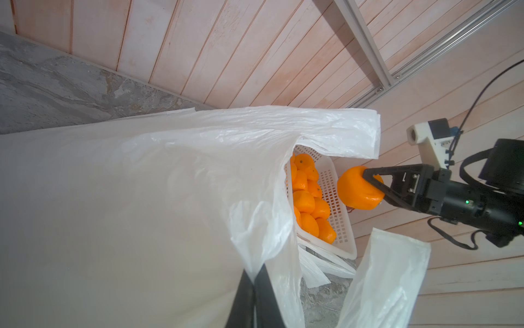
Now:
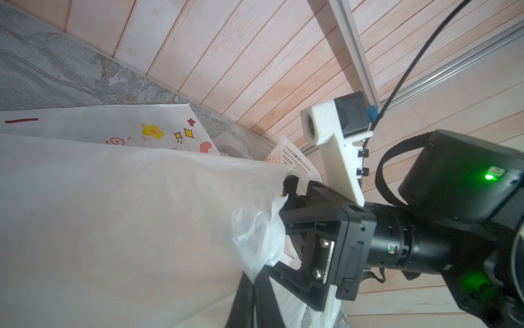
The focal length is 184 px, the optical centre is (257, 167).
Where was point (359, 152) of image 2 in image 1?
moved
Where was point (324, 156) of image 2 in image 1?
moved
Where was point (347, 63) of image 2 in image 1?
[349, 39]
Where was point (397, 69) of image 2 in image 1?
[406, 36]
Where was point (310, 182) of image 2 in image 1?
moved
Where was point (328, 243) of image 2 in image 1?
moved
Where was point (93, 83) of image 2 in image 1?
[100, 98]
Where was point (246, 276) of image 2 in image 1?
on the gripper
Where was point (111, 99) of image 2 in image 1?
[118, 111]
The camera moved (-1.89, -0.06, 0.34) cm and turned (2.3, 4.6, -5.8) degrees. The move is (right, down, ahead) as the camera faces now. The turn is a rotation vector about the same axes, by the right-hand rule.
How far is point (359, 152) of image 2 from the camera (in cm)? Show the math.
In image 1: it moved, so can't triangulate
Depth ≈ 13.9 cm
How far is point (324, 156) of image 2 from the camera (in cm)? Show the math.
In image 1: it moved, so can't triangulate
Depth ≈ 15.3 cm
